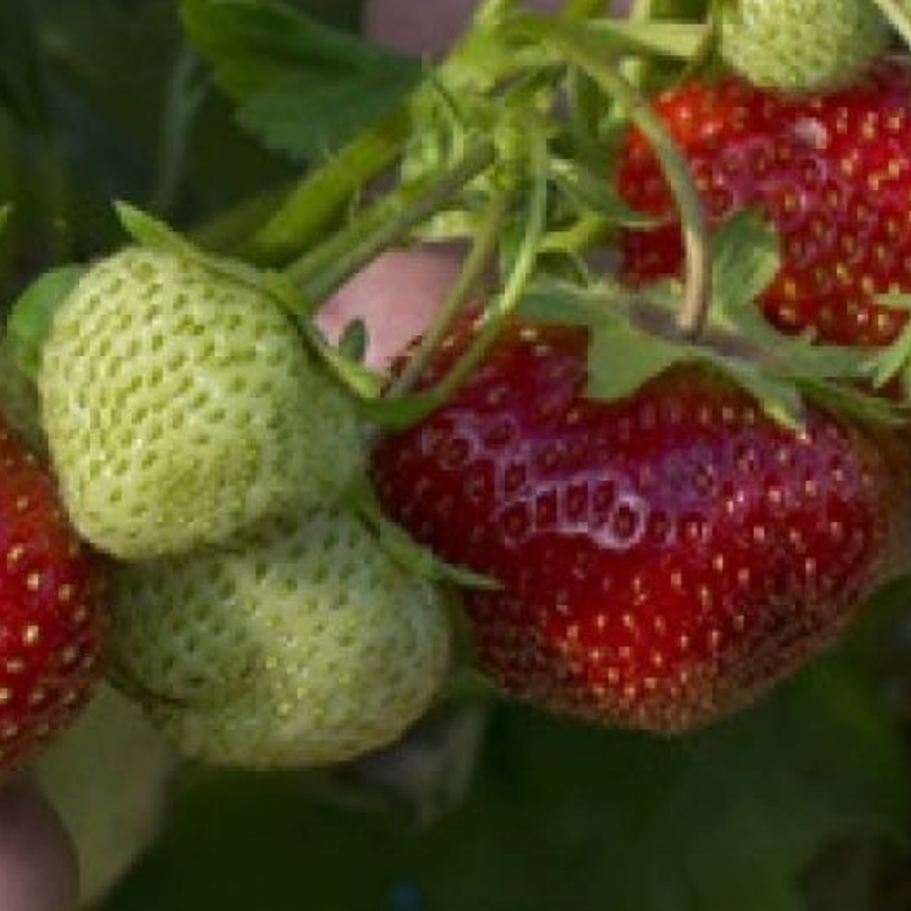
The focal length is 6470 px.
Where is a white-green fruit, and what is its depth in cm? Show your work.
Location: (284, 647)
Opposite edges: (113, 656), (450, 635)
Span in pixels = √((450 - 113)² + (656 - 635)²) = 338 px
True span ≈ 2.6 cm
Distance from the camera = focal length · true span / span in pixels = 6470 · 2.6 / 338 = 49.8 cm
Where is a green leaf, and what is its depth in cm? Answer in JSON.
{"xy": [637, 889], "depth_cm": 68.8}
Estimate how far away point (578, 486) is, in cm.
52.6
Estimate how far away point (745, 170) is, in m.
0.542
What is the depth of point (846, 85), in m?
0.541
